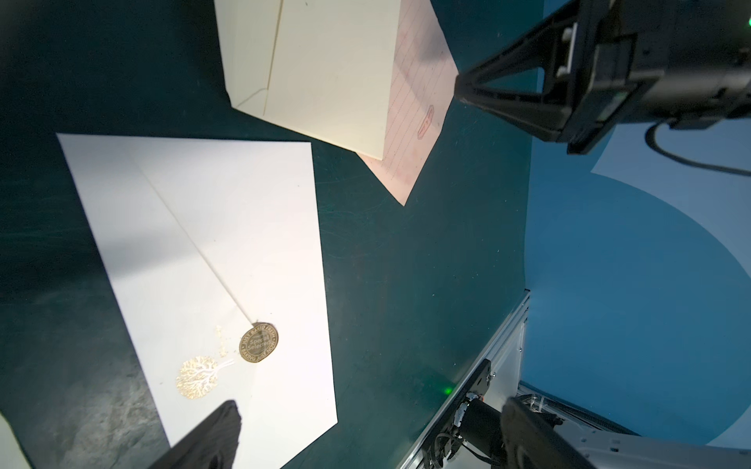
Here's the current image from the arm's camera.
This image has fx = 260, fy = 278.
> If the gold seal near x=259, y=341 were pushed sideways toward the image's middle, would it go right or left?
a. right b. left
a
> If the camera rolled a half turn around its lens axis, which side of the image would the gold seal be on, left or right?
a. left b. right
b
> Suppose the envelope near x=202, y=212 stays put and the gripper edges right from the camera's view. Does the gap between them shrink?
a. no b. yes
a
> Seen from the wrist camera, if a straight sideways move brings the gripper against the envelope, which side of the envelope, left or right, stays untouched?
a. left b. right
a
